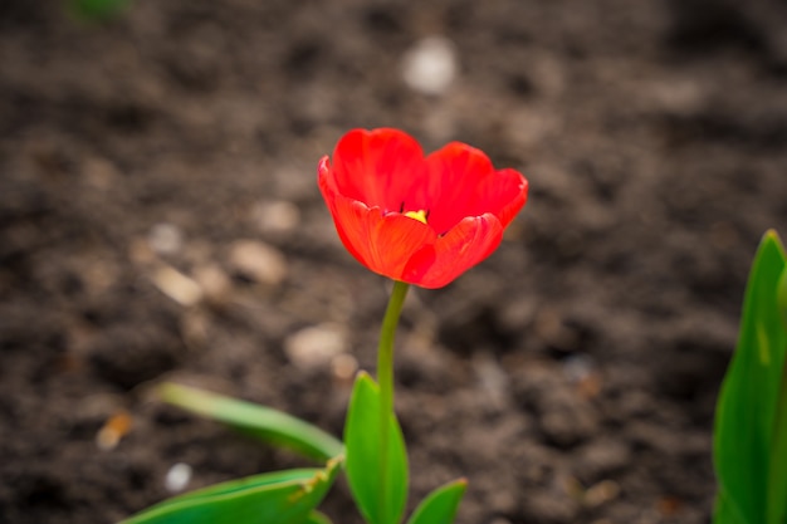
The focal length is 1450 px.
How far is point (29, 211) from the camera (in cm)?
64.8
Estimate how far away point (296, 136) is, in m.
0.74
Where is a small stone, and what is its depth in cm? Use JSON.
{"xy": [316, 346], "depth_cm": 62.0}
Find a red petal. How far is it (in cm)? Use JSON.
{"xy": [380, 236], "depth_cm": 42.0}
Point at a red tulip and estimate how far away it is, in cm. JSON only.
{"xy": [416, 204], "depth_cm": 45.7}
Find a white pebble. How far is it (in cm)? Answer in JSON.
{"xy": [430, 65], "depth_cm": 79.7}
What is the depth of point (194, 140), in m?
0.72
